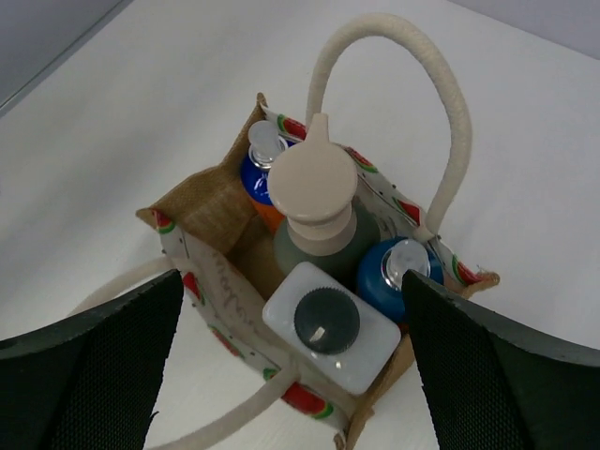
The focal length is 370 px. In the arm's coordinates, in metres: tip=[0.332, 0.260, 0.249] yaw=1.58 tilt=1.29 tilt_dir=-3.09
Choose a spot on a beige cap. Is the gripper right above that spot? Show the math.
Beige cap: pixel (313, 178)
Going straight down, the gripper lands at: (304, 305)
Gap right in the image: about 0.009 m
Gap up in the image: about 0.060 m
Image right, in the arm's axes = (cos(yaw), sin(yaw)) = (cos(1.58), sin(1.58)) = (-0.009, 1.000)
Image up, in the arm's axes = (-sin(yaw), cos(yaw)) = (-1.000, -0.009)
Move = gap right * image right + gap up * image up = 0.009 * (-0.009, 1.000) + 0.060 * (-1.000, -0.009) = (-0.060, 0.008) m
Goal = tip + move = (0.332, 0.260) + (-0.060, 0.008) = (0.272, 0.268) m
Distance to move = sqrt((-0.060)^2 + 0.008^2) = 0.061 m
Lined up (within 0.02 m)? 0.061 >= 0.02, so no
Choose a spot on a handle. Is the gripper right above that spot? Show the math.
Handle: pixel (392, 27)
Going straight down, the gripper lands at: (304, 305)
Gap right in the image: about 0.048 m
Gap up in the image: about 0.107 m
Image right, in the arm's axes = (cos(yaw), sin(yaw)) = (cos(1.58), sin(1.58)) = (-0.009, 1.000)
Image up, in the arm's axes = (-sin(yaw), cos(yaw)) = (-1.000, -0.009)
Move = gap right * image right + gap up * image up = 0.048 * (-0.009, 1.000) + 0.107 * (-1.000, -0.009) = (-0.107, 0.047) m
Goal = tip + move = (0.332, 0.260) + (-0.107, 0.047) = (0.225, 0.307) m
Distance to move = sqrt((-0.107)^2 + 0.047^2) = 0.117 m
Lined up (within 0.02 m)? 0.117 >= 0.02, so no
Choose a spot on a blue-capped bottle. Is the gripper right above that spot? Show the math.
Blue-capped bottle: pixel (395, 257)
Going straight down, the gripper lands at: (304, 305)
Gap right in the image: about 0.049 m
Gap up in the image: about 0.024 m
Image right, in the arm's axes = (cos(yaw), sin(yaw)) = (cos(1.58), sin(1.58)) = (-0.009, 1.000)
Image up, in the arm's axes = (-sin(yaw), cos(yaw)) = (-1.000, -0.009)
Move = gap right * image right + gap up * image up = 0.049 * (-0.009, 1.000) + 0.024 * (-1.000, -0.009) = (-0.024, 0.049) m
Goal = tip + move = (0.332, 0.260) + (-0.024, 0.049) = (0.308, 0.309) m
Distance to move = sqrt((-0.024)^2 + 0.049^2) = 0.055 m
Lined up (within 0.02 m)? 0.055 >= 0.02, so no
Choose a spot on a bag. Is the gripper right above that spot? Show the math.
Bag: pixel (216, 239)
Going straight down, the gripper lands at: (304, 305)
Gap right in the image: about -0.092 m
Gap up in the image: about 0.086 m
Image right, in the arm's axes = (cos(yaw), sin(yaw)) = (cos(1.58), sin(1.58)) = (-0.009, 1.000)
Image up, in the arm's axes = (-sin(yaw), cos(yaw)) = (-1.000, -0.009)
Move = gap right * image right + gap up * image up = -0.092 * (-0.009, 1.000) + 0.086 * (-1.000, -0.009) = (-0.085, -0.093) m
Goal = tip + move = (0.332, 0.260) + (-0.085, -0.093) = (0.247, 0.167) m
Distance to move = sqrt((-0.085)^2 + (-0.093)^2) = 0.126 m
Lined up (within 0.02 m)? 0.126 >= 0.02, so no
